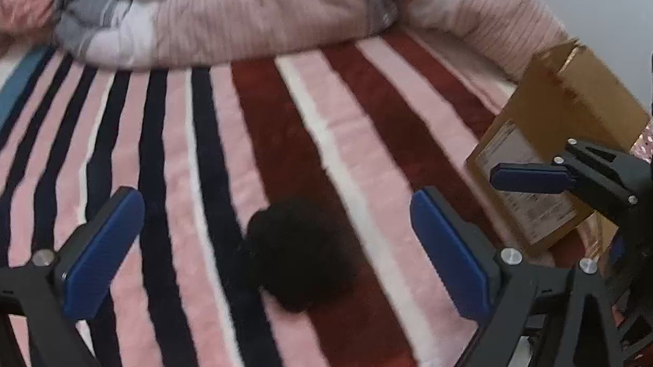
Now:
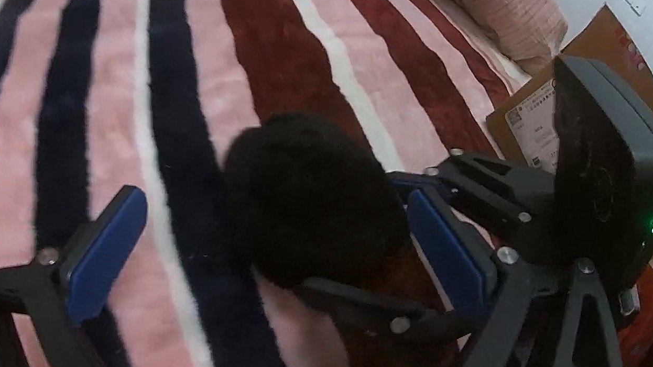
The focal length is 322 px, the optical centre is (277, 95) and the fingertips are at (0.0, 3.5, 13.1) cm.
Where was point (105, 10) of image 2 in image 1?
[167, 141]
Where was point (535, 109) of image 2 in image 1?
[497, 151]
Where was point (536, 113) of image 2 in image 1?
[498, 154]
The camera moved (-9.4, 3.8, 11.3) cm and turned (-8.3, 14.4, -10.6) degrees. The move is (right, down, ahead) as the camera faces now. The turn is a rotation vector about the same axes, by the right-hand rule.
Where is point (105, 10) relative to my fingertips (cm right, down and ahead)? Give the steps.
Same point in image 1: (167, 141)
Lens distortion: too large to triangulate
Depth: about 22.5 cm
Right of the camera: about -13.8 cm
Down from the camera: about -6.8 cm
Offset = (right, down, depth) - fingertips = (-13.8, -6.8, 22.5) - (0.0, 3.5, 13.1) = (-13.8, -10.3, 9.4) cm
Between the fingers? no
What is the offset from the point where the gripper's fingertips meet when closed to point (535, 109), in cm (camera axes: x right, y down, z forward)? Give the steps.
Same point in image 1: (497, 151)
Lens distortion: too large to triangulate
Depth: about 22.9 cm
Right of the camera: about 24.2 cm
Down from the camera: about 1.3 cm
Offset = (right, down, depth) - fingertips = (24.2, 1.3, 22.9) - (0.0, 3.5, 13.1) = (24.2, -2.2, 9.8) cm
Between the fingers? no
